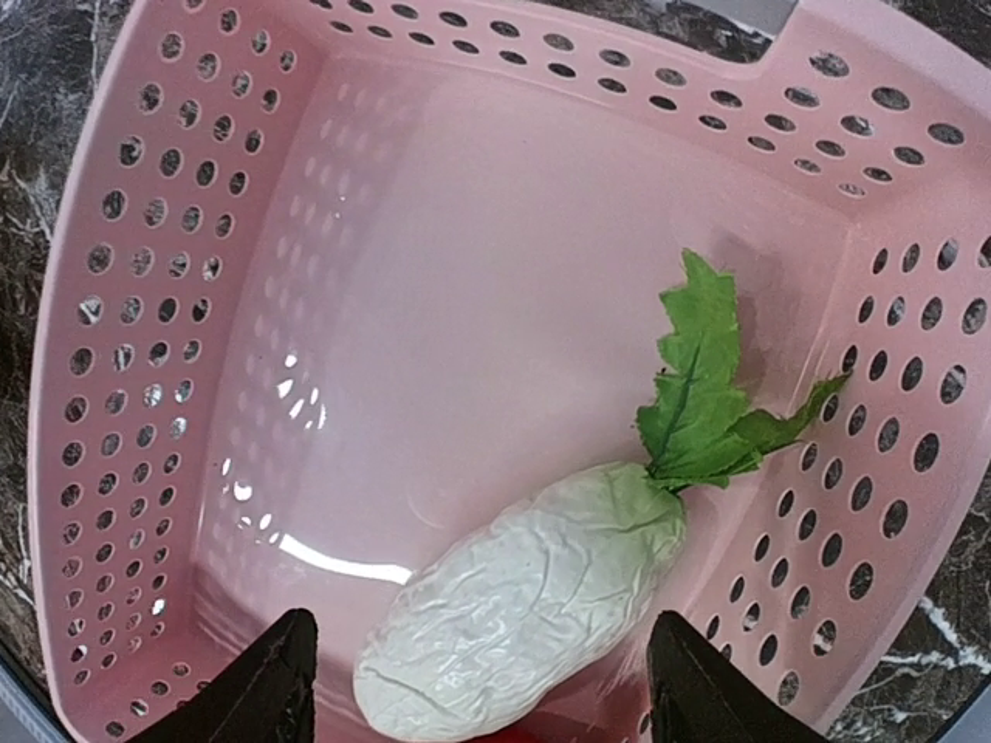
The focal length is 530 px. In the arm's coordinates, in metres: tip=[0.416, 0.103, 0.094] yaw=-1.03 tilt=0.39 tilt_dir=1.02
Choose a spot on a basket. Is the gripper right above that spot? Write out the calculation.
Basket: at (373, 236)
Going straight down, the gripper lands at: (508, 569)
Offset right in the picture ≈ -0.051 m
Offset up in the picture ≈ 0.089 m
Picture right, in the arm's axes = (cos(yaw), sin(yaw)) = (cos(-1.03), sin(-1.03)) = (0.515, -0.857)
Picture up, in the arm's axes = (-sin(yaw), cos(yaw)) = (0.857, 0.515)
Move = offset right × picture right + offset up × picture up = -0.051 × (0.515, -0.857) + 0.089 × (0.857, 0.515) = (0.050, 0.090) m
Target = tip + move = (0.416, 0.103) + (0.050, 0.090) = (0.466, 0.193) m
Distance to move = √(0.050² + 0.090²) = 0.103 m
Lined up (within 0.02 m)? 0.103 ≥ 0.02, so no
